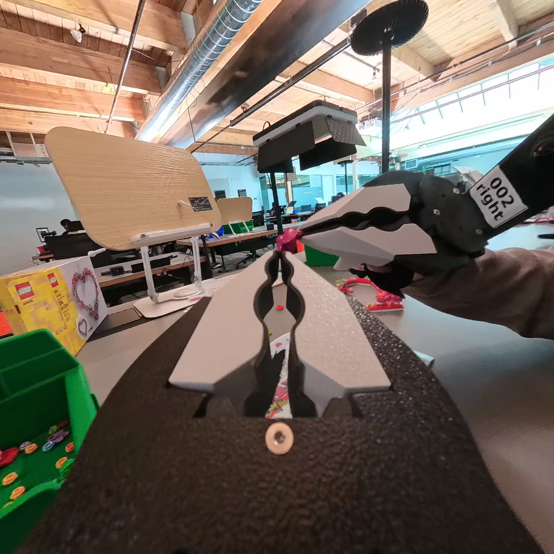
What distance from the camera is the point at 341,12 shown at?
1.874 meters

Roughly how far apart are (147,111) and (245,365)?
6.306 m

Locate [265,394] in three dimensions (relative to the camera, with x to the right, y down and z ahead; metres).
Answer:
(-0.011, 0.116, 0.228)

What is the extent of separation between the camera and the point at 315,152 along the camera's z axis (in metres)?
0.830

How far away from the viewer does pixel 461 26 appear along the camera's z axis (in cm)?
376.6

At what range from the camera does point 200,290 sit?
605 millimetres

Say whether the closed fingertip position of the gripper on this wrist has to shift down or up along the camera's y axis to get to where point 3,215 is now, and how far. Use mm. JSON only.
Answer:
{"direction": "up", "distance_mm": 1266}

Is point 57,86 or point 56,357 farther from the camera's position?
point 57,86

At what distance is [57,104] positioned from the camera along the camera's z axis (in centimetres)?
404.0

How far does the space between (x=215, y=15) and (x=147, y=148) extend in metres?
2.665

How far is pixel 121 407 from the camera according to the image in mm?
59

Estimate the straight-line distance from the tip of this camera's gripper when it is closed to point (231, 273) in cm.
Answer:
64.1

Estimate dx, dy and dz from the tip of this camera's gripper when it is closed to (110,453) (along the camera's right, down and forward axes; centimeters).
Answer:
(-3.6, 5.3, -10.2)

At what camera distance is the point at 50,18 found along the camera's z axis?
274.4 cm

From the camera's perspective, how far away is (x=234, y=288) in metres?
0.101

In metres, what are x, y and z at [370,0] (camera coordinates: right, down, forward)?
(0.690, -2.050, 1.723)

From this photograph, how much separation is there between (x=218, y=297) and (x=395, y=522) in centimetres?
7.8

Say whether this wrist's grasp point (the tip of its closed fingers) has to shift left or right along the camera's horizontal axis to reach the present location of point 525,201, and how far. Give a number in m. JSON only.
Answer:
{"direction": "right", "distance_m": 0.171}

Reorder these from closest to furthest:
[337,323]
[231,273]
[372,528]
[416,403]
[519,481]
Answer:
1. [372,528]
2. [416,403]
3. [337,323]
4. [519,481]
5. [231,273]

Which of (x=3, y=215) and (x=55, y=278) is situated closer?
(x=55, y=278)

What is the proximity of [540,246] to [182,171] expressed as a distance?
44.08 inches

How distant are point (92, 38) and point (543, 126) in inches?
198.43

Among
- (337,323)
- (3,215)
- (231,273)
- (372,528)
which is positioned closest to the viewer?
(372,528)

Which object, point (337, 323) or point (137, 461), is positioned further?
point (337, 323)

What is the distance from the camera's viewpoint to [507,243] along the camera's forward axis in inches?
33.57

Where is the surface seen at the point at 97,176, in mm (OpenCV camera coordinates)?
(-339, -190, 438)

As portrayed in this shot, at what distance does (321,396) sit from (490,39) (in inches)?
278.07
